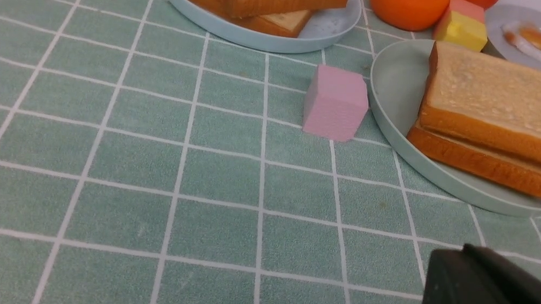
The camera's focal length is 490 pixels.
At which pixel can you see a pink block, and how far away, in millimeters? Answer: x=335, y=103, 310 mm
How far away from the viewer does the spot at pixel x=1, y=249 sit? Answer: 219 mm
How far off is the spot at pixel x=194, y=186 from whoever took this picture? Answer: 273 mm
